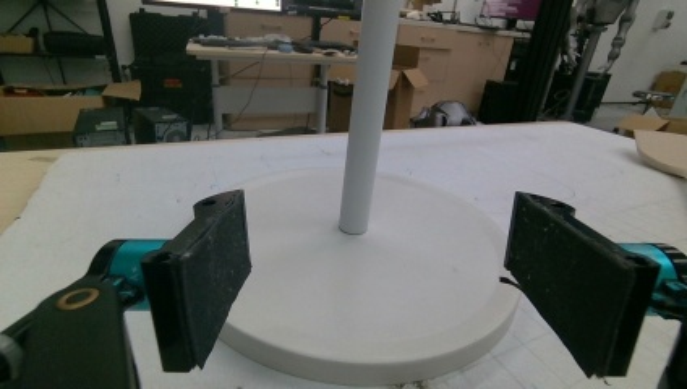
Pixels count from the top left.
Figure out whether the tall pole seen at (x=366, y=114) or the surface at (x=20, y=72) is nearer the camera.
tall pole seen at (x=366, y=114)

Tell me the distance from the viewpoint to the surface at (x=613, y=146). Report lengths in mm.
533

Distance from the surface at (x=438, y=344) to the tall pole seen at (x=366, y=114) in mm?
121

